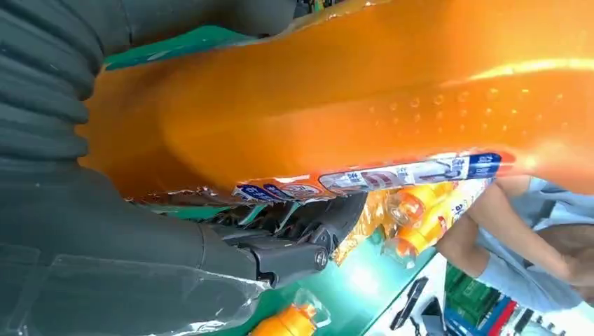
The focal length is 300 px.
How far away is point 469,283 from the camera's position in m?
2.137

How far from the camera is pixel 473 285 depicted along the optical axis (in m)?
2.123

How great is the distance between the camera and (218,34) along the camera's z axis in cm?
23.1

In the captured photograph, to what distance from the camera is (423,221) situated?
0.493m

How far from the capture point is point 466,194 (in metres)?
0.496

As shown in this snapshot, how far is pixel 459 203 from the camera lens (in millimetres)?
498
